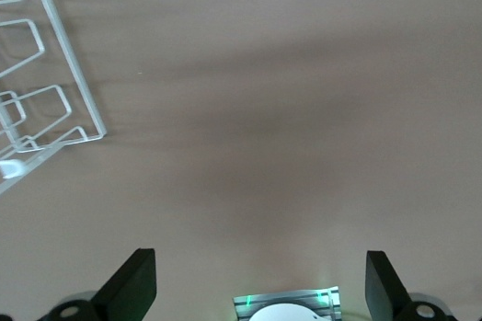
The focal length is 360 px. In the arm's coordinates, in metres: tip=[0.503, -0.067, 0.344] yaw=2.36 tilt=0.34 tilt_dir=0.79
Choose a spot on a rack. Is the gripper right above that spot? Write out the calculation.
Rack: at (74, 67)
Going straight down, the gripper lands at: (276, 58)
Offset right in the picture ≈ -0.277 m
Offset up in the picture ≈ -0.005 m
Picture right, in the arm's axes = (cos(yaw), sin(yaw)) = (cos(2.36), sin(2.36)) = (-0.710, 0.704)
Picture up, in the arm's axes = (-sin(yaw), cos(yaw)) = (-0.704, -0.710)
Move = offset right × picture right + offset up × picture up = -0.277 × (-0.710, 0.704) + (-0.005) × (-0.704, -0.710) = (0.200, -0.191) m
Target = tip + move = (0.503, -0.067) + (0.200, -0.191) = (0.703, -0.258) m
Length of the move = √(0.200² + (-0.191)²) = 0.277 m
Lined up (within 0.02 m)? 0.277 ≥ 0.02, so no
